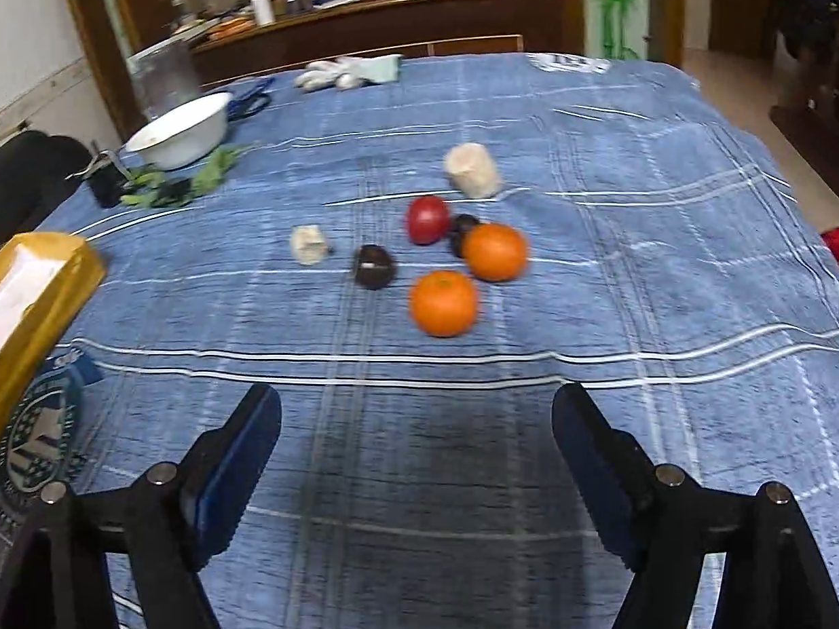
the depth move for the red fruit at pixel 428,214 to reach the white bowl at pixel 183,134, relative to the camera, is farther
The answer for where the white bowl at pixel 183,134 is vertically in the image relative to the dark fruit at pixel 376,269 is up.
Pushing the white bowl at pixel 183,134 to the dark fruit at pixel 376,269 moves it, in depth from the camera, closer
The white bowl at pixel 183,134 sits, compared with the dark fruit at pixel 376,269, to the left in the photo.
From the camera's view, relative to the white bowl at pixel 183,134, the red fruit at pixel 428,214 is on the right.
